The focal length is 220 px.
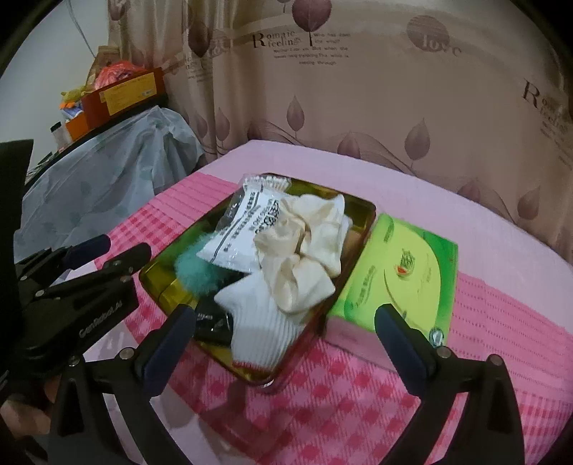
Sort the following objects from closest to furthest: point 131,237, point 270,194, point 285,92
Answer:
1. point 270,194
2. point 131,237
3. point 285,92

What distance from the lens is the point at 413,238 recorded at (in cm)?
18.1

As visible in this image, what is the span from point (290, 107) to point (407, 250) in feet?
1.458

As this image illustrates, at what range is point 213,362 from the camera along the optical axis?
0.580 feet

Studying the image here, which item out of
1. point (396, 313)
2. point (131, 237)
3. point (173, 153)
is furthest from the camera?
point (173, 153)

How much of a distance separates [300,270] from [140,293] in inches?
8.60

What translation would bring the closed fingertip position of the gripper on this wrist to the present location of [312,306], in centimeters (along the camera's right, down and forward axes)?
(1.8, 1.1, 2.9)

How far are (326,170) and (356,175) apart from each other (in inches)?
2.30

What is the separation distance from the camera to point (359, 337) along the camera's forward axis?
0.141 m

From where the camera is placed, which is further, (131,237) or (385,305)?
(131,237)

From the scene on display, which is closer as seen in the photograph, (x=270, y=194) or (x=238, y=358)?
(x=238, y=358)

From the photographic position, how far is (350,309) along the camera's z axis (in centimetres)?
14.1

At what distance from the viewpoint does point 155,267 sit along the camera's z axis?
0.707ft

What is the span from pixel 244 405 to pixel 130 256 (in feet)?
0.502

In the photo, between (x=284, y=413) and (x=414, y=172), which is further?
(x=414, y=172)

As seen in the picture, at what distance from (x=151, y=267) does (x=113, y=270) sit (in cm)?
10.9

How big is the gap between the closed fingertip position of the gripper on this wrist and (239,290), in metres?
0.050

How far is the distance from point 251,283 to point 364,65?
42.4 cm

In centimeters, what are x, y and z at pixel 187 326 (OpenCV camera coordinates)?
(-4.5, 3.8, 8.8)

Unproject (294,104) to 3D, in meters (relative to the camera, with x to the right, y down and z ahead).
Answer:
(0.020, -0.322, 0.445)

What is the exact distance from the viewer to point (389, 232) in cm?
18.9

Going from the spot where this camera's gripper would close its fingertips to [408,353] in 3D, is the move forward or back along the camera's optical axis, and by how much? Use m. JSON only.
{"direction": "back", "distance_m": 0.062}

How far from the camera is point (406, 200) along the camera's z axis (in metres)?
0.327

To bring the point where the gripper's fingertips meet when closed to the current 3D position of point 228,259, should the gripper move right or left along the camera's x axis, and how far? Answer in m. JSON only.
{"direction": "left", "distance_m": 0.053}

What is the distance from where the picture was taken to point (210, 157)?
61.7cm

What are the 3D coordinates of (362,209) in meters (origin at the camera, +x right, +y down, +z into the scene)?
(0.093, -0.041, 0.258)

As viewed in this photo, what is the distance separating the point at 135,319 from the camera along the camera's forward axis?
0.210m
